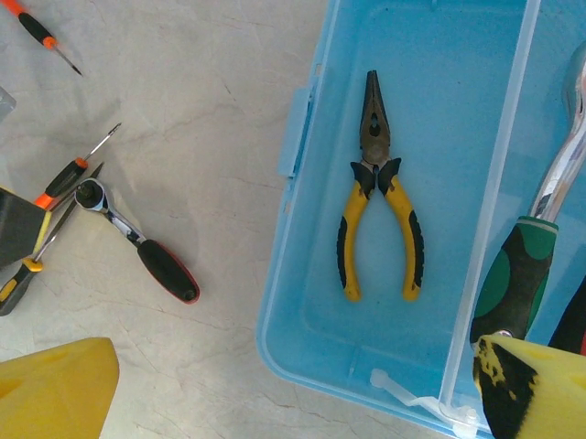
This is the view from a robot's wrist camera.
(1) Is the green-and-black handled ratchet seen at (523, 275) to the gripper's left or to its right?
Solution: Right
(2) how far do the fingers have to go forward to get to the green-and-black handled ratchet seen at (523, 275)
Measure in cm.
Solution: Approx. 5.9 centimetres
